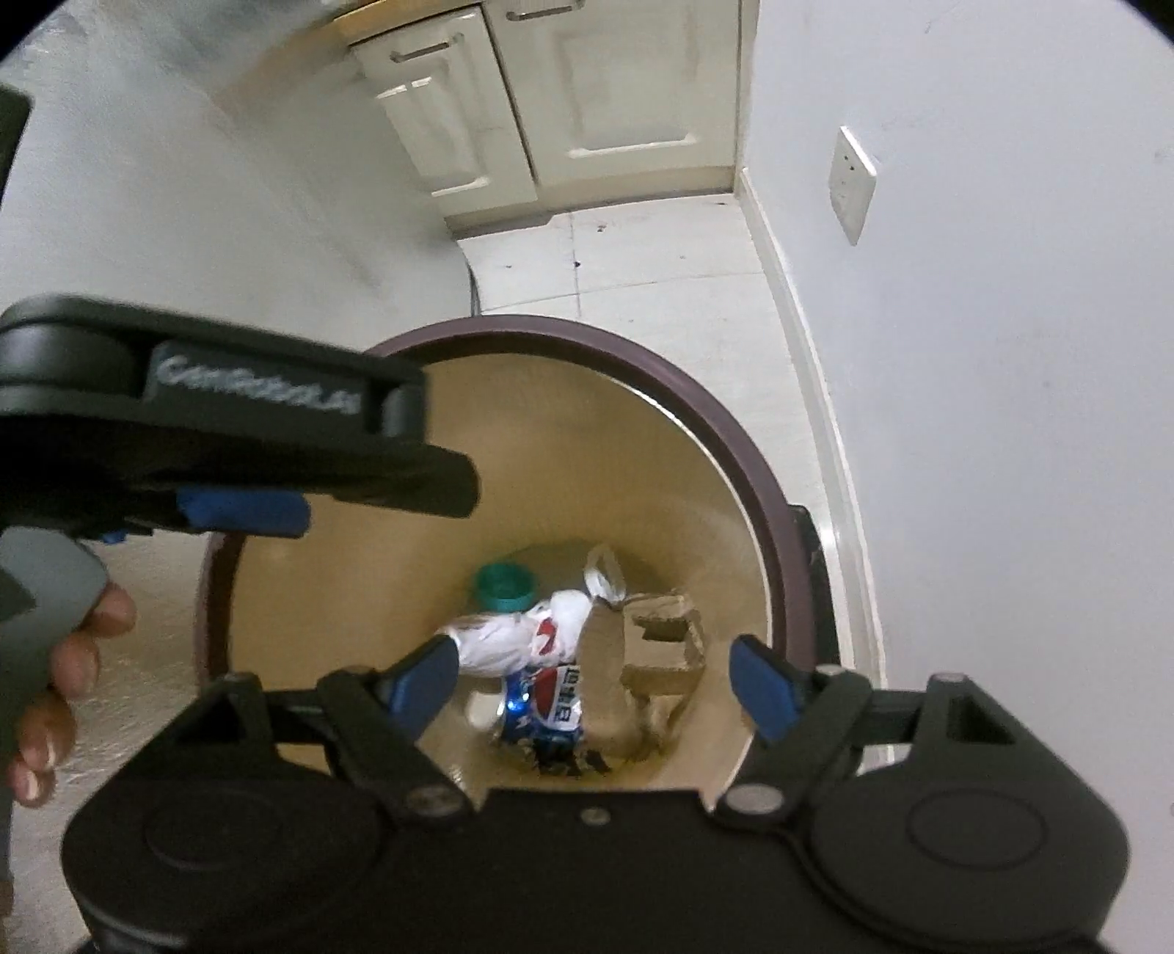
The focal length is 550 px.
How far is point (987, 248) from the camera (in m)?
0.272
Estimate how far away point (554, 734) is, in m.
0.363
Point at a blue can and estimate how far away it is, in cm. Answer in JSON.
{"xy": [550, 704], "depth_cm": 37.0}
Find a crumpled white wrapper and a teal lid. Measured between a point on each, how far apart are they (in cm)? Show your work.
Crumpled white wrapper: at (513, 638), depth ≈ 38.6 cm
Teal lid: at (502, 584), depth ≈ 39.3 cm
Difference across the image ≈ 4.0 cm
Depth difference = 39.3 − 38.6 = 0.7 cm
Total distance = √(difference across the image² + depth difference²) = √(4.0² + 0.7²) = 4.1 cm
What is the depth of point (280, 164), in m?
0.371
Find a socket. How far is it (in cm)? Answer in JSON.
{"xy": [854, 184], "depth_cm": 43.9}
